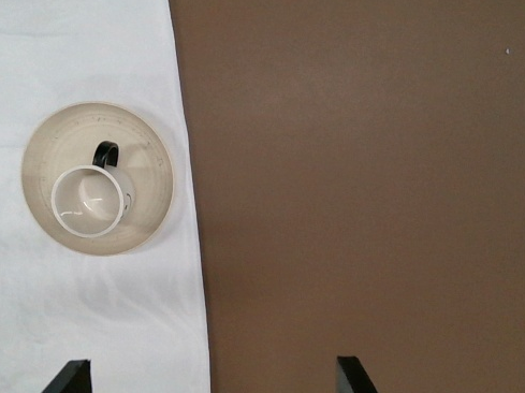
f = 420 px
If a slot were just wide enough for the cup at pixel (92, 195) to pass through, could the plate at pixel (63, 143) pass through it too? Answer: no
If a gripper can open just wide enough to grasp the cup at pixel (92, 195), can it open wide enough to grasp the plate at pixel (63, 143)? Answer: no
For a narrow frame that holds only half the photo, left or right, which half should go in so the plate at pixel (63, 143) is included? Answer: left
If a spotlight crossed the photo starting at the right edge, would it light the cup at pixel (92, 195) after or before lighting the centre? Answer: after
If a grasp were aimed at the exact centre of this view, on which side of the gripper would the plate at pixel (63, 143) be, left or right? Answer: left
